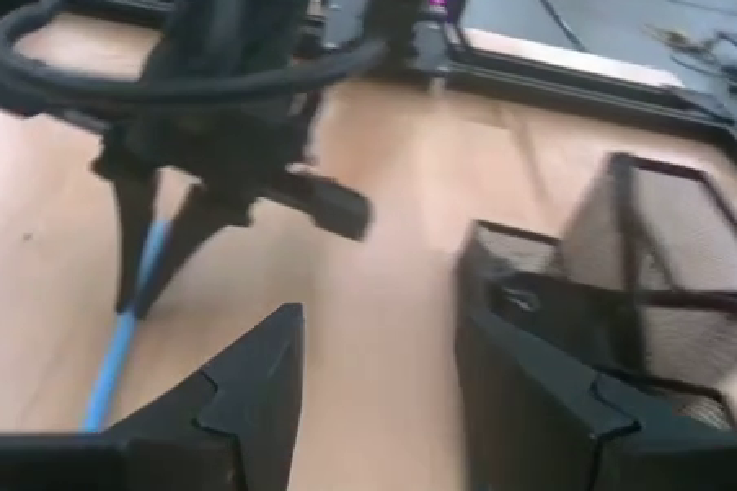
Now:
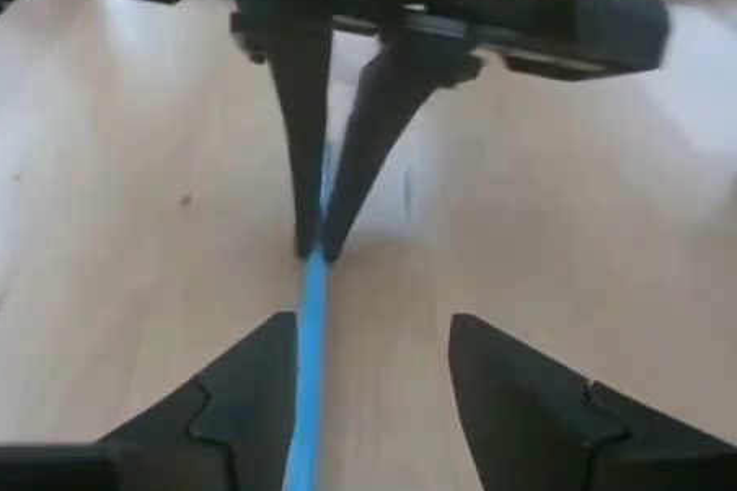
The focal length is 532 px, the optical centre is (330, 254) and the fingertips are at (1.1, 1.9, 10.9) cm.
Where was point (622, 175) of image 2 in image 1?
[355, 262]
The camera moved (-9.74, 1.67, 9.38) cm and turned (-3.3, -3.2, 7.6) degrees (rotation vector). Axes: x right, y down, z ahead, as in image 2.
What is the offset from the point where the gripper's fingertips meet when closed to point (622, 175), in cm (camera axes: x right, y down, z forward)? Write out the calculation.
Match in image 1: (355, 262)
Lens distortion: small
Without the rotation = (355, 262) rotated by (3.3, 3.2, -7.6) degrees = (384, 226)
Parallax in x = 384 - 622 = -238 px
Pixels from centre = 384 - 330 = 54 px
Depth = (focal length * move right - pixels from centre * move ahead) / parallax = (532 * (-9.74) - 54 * 9.38) / (-238) = (-5181.68 - 506.52) / (-238) = -5688.2 / (-238) = 23.9 cm
Right of the camera = (x - centre x) * depth / focal length = (622 - 330) * 23.9 / 532 = 13.1 cm
Down from the camera = (y - centre y) * depth / focal length = (175 - 254) * 23.9 / 532 = -3.5 cm
From the fingertips = (right, down, depth) - fingertips = (13.1, -3.5, 23.9) - (1.1, 1.9, 10.9) = (12.0, -5.4, 13.0) cm
Between the fingers? no
